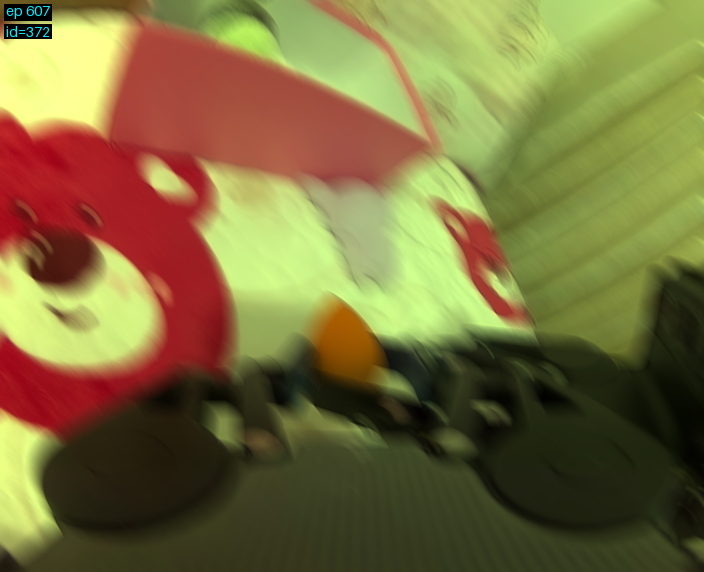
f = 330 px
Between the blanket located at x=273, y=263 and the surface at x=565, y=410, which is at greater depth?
blanket located at x=273, y=263

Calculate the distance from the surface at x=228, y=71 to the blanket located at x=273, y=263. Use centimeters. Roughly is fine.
15

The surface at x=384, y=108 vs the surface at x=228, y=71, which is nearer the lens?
surface at x=228, y=71

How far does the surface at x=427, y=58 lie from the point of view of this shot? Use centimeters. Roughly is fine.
42

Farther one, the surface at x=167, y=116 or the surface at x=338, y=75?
surface at x=338, y=75

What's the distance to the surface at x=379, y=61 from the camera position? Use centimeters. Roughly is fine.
36

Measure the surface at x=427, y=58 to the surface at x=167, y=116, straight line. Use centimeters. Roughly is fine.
40

